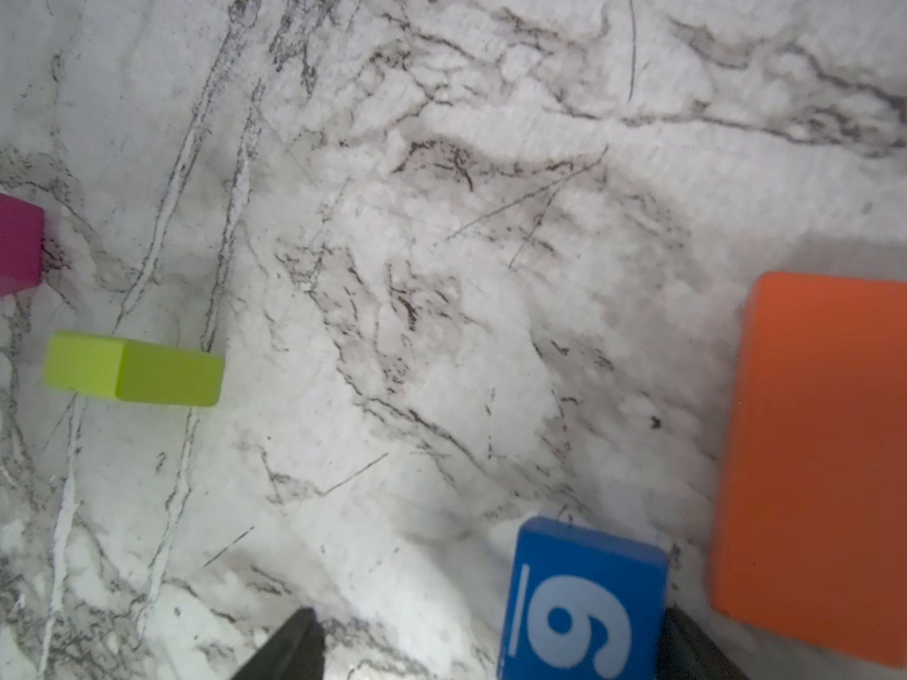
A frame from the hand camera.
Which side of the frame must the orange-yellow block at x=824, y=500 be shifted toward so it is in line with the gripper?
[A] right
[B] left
B

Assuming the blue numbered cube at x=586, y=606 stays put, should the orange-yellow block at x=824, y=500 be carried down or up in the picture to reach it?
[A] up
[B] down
B

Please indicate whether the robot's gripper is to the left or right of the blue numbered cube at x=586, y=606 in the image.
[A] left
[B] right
A

